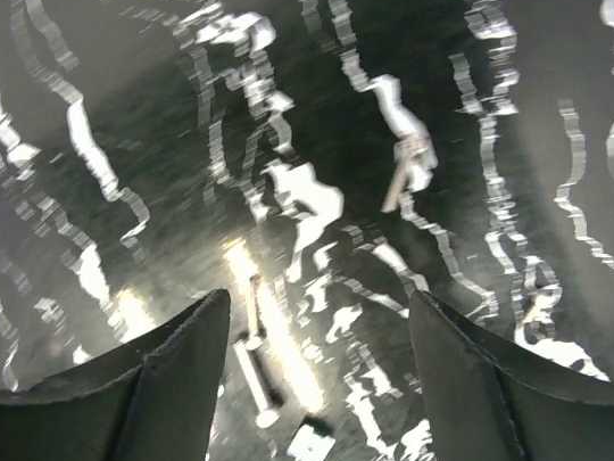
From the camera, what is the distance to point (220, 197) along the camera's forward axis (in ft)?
0.715

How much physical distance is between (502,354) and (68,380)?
0.081 m

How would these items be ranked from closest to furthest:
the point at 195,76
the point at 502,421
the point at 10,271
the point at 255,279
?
the point at 502,421
the point at 195,76
the point at 255,279
the point at 10,271

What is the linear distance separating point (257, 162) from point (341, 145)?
4.0cm

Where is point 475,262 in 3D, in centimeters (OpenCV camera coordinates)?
(7.9, 1.5, 20.4)

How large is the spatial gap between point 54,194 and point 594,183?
0.258 metres

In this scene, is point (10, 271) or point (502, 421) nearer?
point (502, 421)

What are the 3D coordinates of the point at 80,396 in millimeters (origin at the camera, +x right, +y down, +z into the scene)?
(-33, 24, 64)

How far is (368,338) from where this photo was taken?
0.223 meters

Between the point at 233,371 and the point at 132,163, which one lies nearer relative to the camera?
the point at 132,163

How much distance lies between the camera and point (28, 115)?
22.4 centimetres

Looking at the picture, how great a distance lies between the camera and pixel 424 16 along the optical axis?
0.183 meters

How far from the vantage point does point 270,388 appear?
0.240 m

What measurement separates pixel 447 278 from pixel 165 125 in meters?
0.152

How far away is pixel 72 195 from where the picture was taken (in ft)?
0.759

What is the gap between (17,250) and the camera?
0.245 meters

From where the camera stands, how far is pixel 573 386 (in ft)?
0.221

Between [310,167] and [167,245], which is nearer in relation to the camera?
[310,167]

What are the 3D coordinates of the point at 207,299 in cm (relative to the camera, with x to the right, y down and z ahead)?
(-3.0, 2.1, 13.4)

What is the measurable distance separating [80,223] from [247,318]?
100 mm

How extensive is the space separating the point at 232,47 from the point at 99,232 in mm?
116

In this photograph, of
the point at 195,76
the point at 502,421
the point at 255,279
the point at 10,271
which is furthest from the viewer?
the point at 10,271

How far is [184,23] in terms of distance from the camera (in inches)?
7.89
